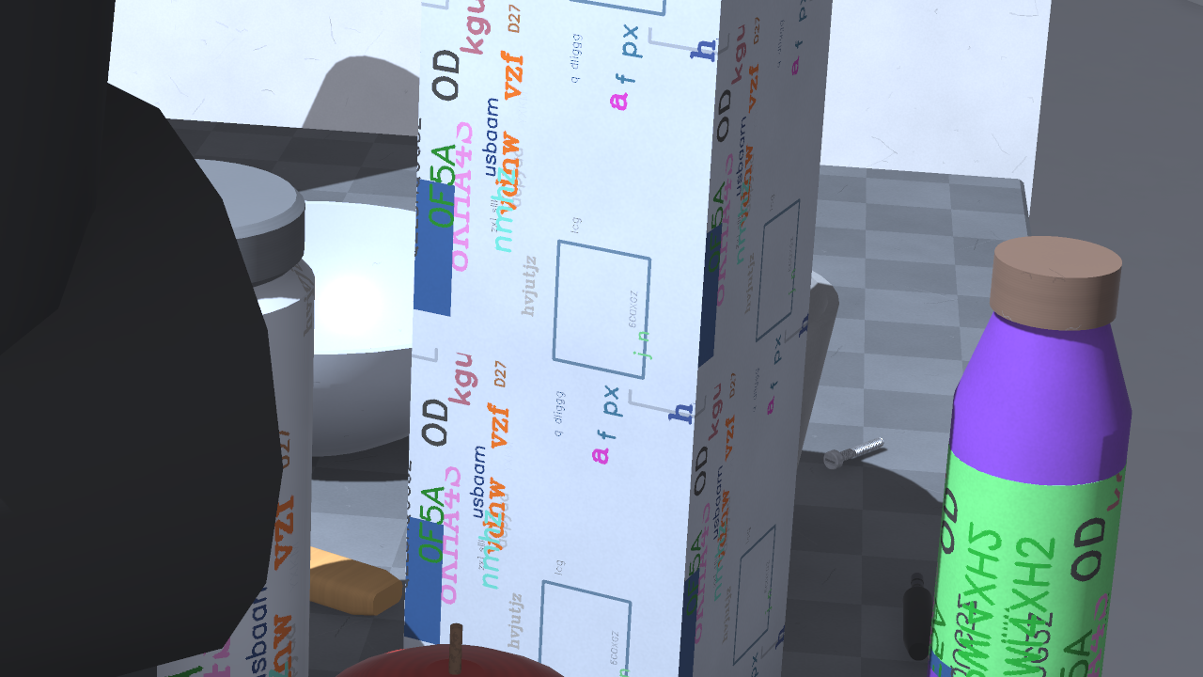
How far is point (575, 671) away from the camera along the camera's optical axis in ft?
2.357

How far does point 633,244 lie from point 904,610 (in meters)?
0.181

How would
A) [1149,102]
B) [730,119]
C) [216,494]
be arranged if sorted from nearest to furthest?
[216,494] < [730,119] < [1149,102]

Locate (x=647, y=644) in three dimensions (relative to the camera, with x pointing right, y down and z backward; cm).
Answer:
(1.0, 7.0, -70.8)

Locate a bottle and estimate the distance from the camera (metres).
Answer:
[1035,472], 0.724 metres

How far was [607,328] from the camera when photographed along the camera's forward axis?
0.687 m

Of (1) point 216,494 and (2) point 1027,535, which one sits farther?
(2) point 1027,535

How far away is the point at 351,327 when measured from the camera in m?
0.970

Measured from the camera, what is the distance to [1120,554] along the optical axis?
9.250 feet

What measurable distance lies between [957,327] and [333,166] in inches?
10.41

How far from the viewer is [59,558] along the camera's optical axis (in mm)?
499

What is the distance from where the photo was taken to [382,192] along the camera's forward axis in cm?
114.1

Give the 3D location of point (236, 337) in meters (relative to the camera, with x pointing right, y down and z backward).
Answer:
(-0.061, 0.000, -0.511)

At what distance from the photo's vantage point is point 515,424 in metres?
0.705

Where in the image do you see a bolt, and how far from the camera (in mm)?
(838,457), 912 mm

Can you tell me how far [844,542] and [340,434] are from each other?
147mm

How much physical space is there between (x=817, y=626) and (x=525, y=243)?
176mm

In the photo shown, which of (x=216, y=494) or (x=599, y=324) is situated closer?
(x=216, y=494)

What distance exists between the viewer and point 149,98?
1305 millimetres
